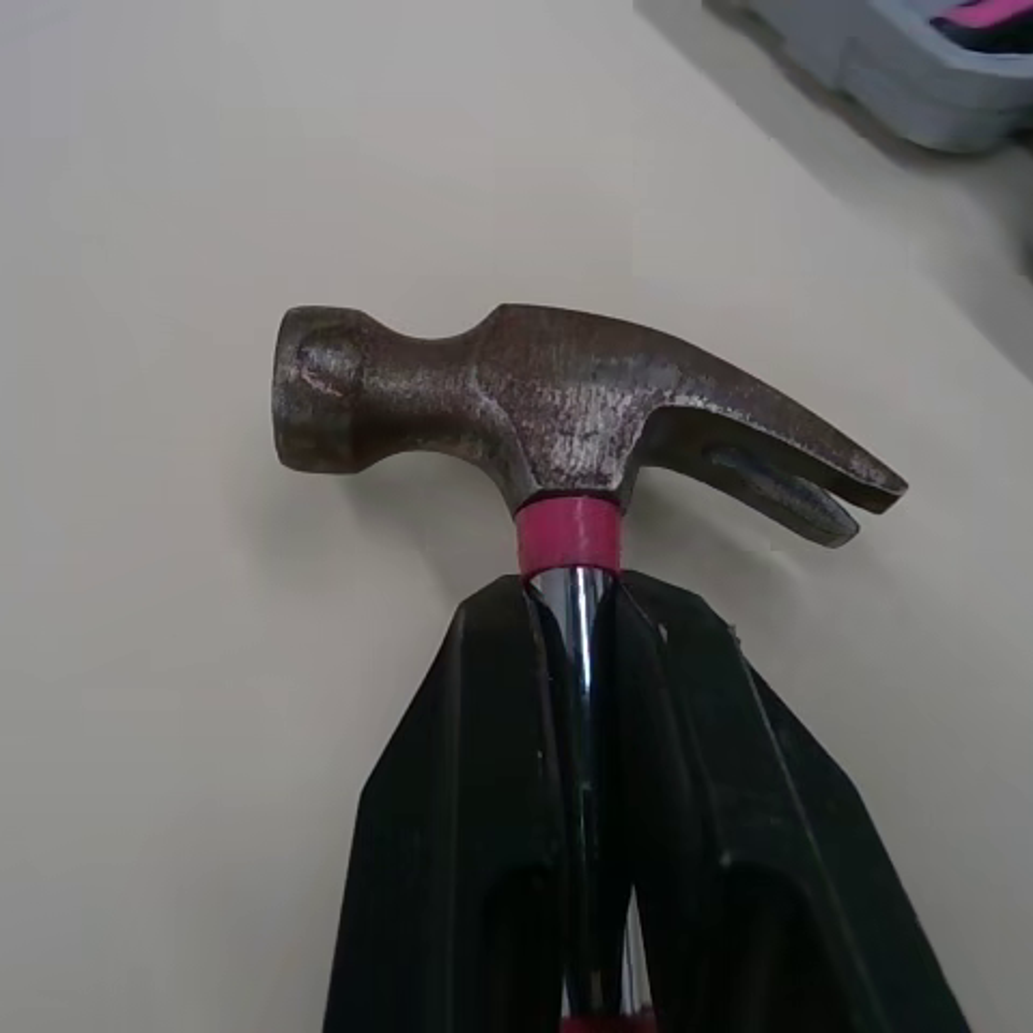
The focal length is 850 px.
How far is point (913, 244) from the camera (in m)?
0.136
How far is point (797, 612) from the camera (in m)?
0.112
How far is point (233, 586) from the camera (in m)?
0.117
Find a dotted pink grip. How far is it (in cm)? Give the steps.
Pixel: (564, 532)
Opposite edges: (517, 539), (618, 532)
Size in pixels = sqrt((618 - 517)^2 + (539 - 532)^2) = 101 px
Real size: about 1.1 cm
Distance = focal length * real size / size in pixels = 850 * 1.1 / 101 = 9.3 cm
